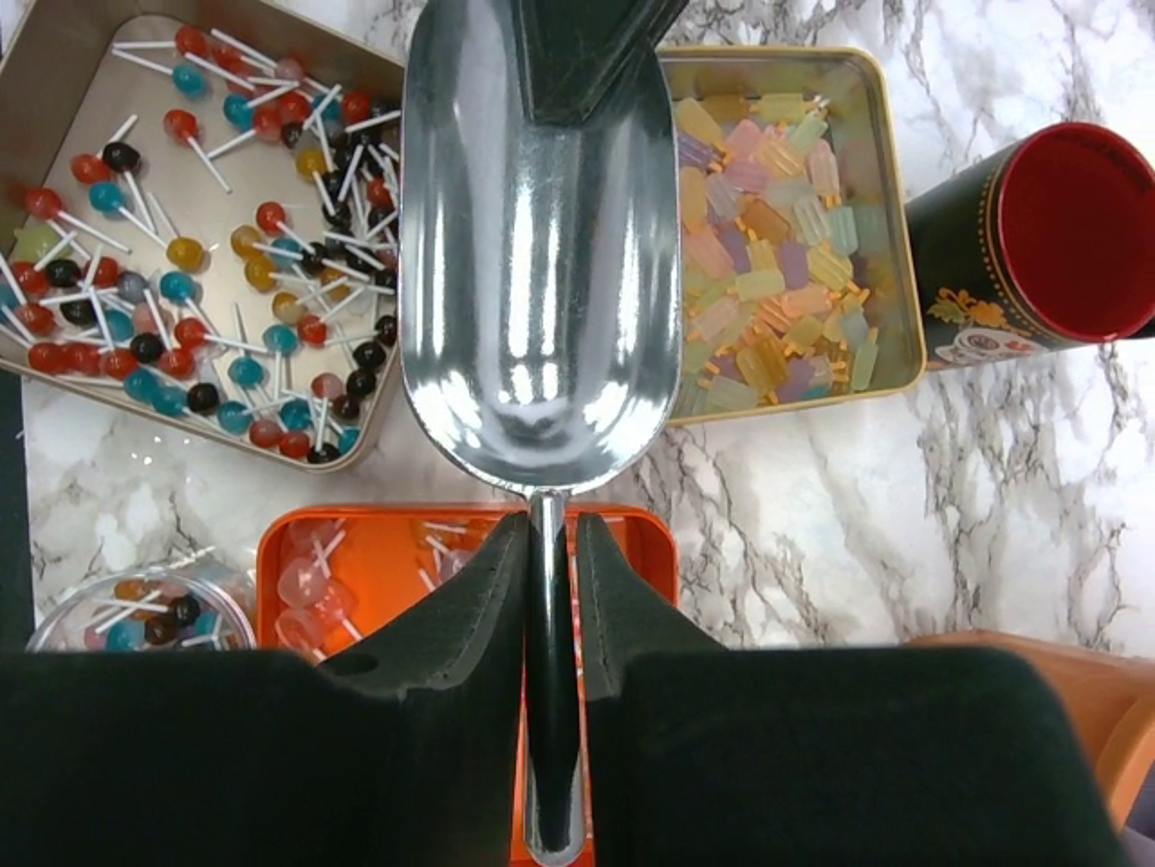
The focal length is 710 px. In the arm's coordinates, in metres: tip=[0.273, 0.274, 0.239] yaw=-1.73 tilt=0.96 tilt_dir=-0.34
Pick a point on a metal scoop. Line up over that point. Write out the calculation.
Metal scoop: pixel (544, 316)
Spot straight below the gripper: (470, 507)
Offset right in the image: about -0.001 m
Offset up in the image: about 0.046 m
Image right, in the arm's axes = (cos(yaw), sin(yaw)) = (cos(-1.73), sin(-1.73)) = (-0.159, -0.987)
Image up, in the arm's axes = (-sin(yaw), cos(yaw)) = (0.987, -0.159)
Move = offset right * image right + offset up * image up = -0.001 * (-0.159, -0.987) + 0.046 * (0.987, -0.159) = (0.046, -0.006) m
Goal = tip + move = (0.273, 0.274) + (0.046, -0.006) = (0.319, 0.268) m
Distance to move = sqrt(0.046^2 + (-0.006)^2) = 0.046 m
Lined up already (within 0.02 m)? 0.046 >= 0.02, so no
